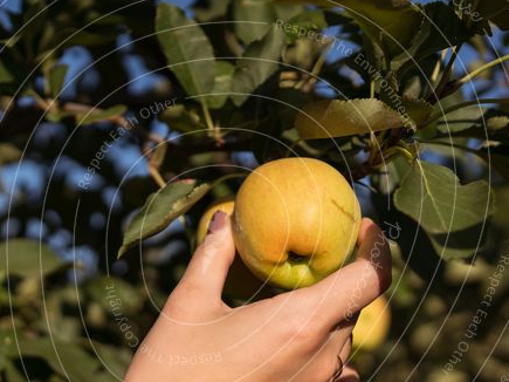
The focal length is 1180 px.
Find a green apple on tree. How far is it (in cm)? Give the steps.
Position in the image: (295, 222)
Edges: (272, 282), (320, 161)
Size in the image = √((320 - 272)² + (282 - 161)²) = 130 px
Actual size ≈ 6.8 cm
Distance from the camera = focal length · actual size / size in the image = 1180 · 6.8 / 130 = 61.7 cm
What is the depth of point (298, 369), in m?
0.625
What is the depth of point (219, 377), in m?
0.616
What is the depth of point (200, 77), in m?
0.697
